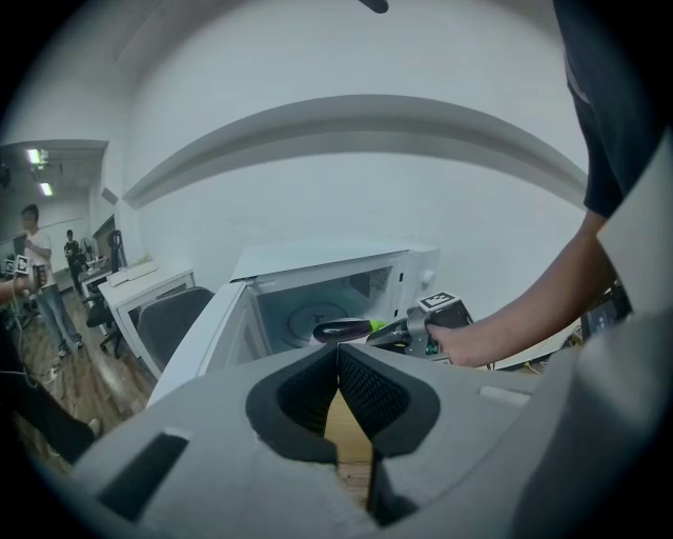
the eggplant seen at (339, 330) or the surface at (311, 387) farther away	the eggplant seen at (339, 330)
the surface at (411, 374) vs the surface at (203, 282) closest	the surface at (411, 374)
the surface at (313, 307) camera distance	50.7 centimetres
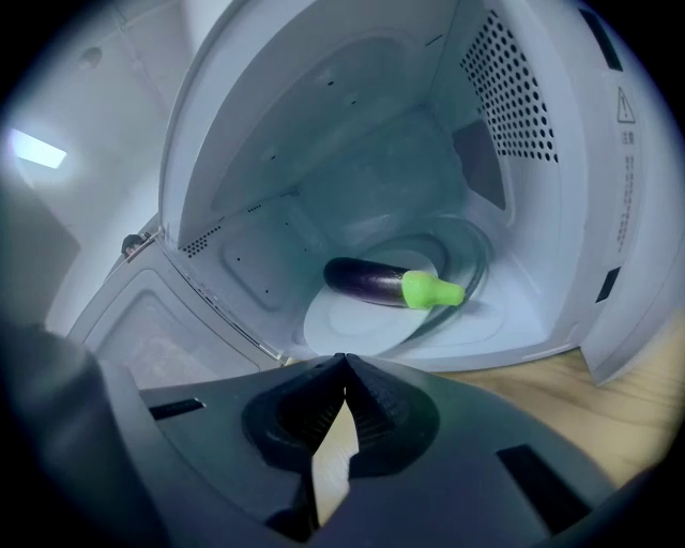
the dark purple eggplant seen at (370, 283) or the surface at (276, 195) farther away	the surface at (276, 195)
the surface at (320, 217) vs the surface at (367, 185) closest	the surface at (367, 185)
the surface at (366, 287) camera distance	14.3 centimetres
